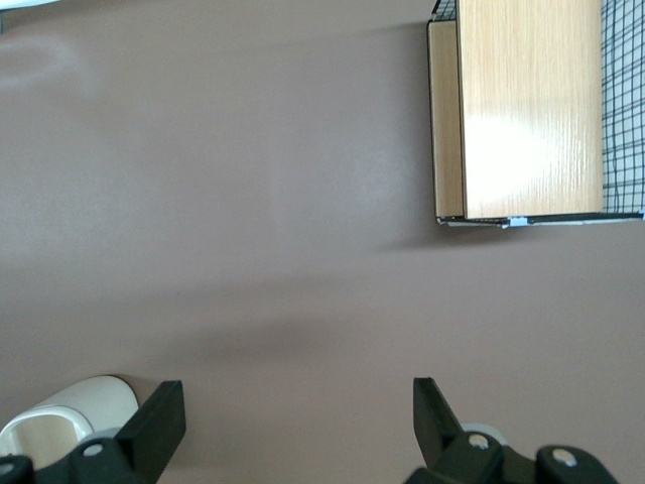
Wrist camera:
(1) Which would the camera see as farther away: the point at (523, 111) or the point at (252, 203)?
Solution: The point at (252, 203)
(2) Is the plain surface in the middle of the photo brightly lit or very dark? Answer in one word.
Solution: Bright
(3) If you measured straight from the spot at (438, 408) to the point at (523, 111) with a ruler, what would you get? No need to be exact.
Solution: 43 centimetres
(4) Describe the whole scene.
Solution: A plain greyish-beige surface fills most of the view, with light wood-grain panels and dark wire mesh at the upper right. A white cylindrical object with an open end lies at the lower left. Black gripper fingers reach in along the bottom edge.
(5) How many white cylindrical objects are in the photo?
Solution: Just one
